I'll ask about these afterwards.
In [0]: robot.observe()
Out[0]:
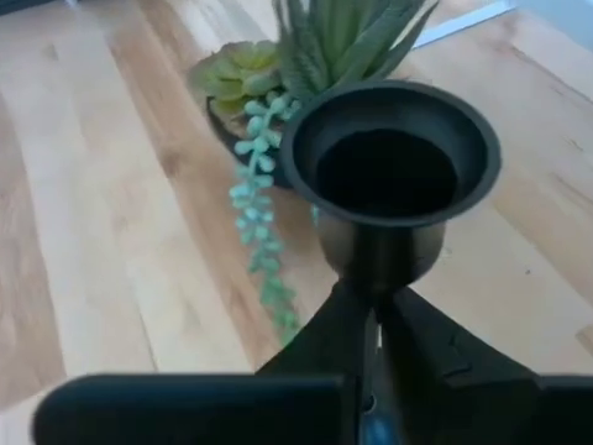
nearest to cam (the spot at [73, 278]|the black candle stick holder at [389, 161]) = The black candle stick holder at [389, 161].
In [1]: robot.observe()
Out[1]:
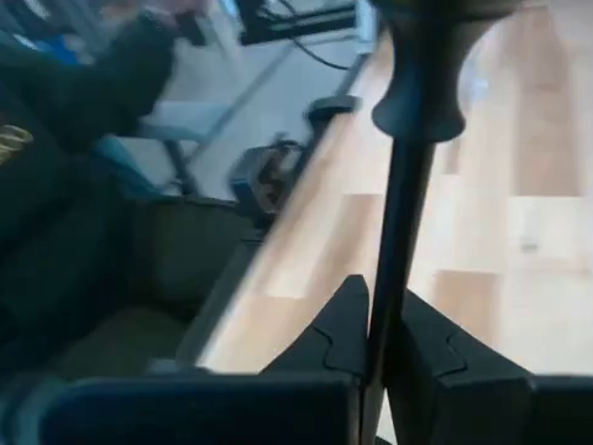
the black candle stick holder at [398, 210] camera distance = 7 cm.
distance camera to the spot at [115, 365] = 55 cm.
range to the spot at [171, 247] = 68 cm.
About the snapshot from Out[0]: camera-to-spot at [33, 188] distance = 30 cm.
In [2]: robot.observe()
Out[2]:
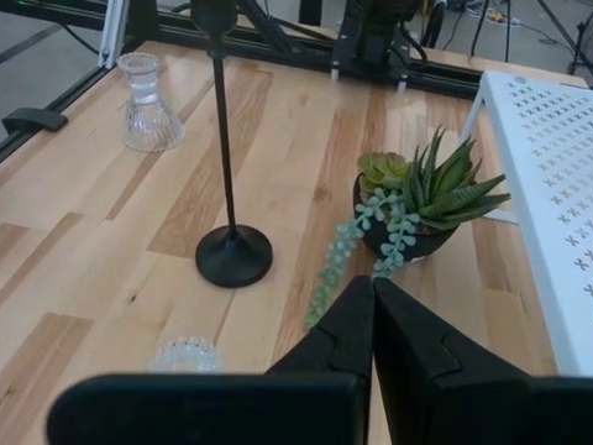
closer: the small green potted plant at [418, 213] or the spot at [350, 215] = The small green potted plant at [418, 213].
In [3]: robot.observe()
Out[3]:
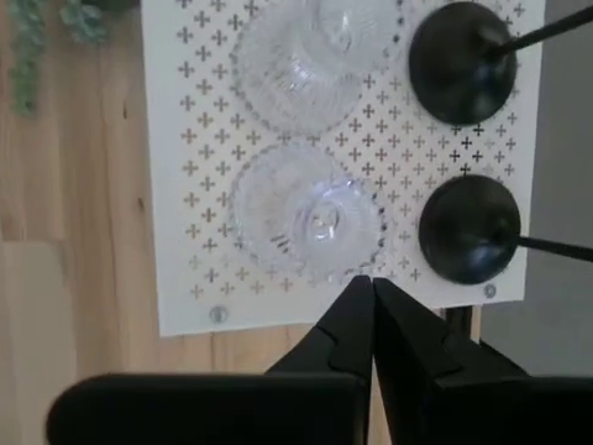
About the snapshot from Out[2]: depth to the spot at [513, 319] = 34 cm.
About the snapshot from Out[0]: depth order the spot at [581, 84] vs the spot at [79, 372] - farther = The spot at [581, 84].
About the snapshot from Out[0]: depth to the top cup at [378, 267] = 8 cm.
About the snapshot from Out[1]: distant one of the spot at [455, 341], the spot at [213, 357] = The spot at [213, 357].
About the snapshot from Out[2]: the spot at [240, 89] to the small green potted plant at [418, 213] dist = 36 cm.
